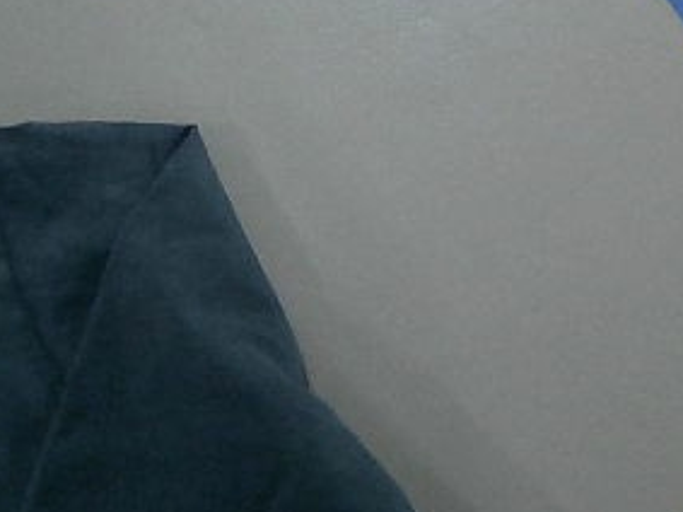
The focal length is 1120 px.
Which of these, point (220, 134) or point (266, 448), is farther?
point (220, 134)

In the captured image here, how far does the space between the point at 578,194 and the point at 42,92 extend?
16.2 centimetres

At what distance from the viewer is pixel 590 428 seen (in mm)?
317

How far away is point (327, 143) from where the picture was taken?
335mm

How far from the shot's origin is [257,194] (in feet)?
1.103

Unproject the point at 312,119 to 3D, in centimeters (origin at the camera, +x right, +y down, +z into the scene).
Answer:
(-0.9, -4.1, 33.6)

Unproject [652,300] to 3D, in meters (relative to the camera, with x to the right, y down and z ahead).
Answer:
(0.090, 0.014, 0.317)

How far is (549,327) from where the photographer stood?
0.321 meters

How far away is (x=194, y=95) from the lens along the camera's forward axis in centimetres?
34.1

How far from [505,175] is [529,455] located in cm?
8.0

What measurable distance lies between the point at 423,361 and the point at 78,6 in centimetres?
15.0

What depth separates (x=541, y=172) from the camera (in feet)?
1.067

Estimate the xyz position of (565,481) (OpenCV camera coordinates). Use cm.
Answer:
(6.3, 6.4, 31.7)

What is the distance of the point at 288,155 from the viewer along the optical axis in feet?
1.102

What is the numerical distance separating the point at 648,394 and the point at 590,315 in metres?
0.028

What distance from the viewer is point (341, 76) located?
0.336m

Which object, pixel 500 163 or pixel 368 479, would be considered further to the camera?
pixel 500 163

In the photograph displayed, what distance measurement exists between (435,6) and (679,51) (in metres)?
0.076

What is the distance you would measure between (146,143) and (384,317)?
8.5cm

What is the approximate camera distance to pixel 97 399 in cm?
32.6
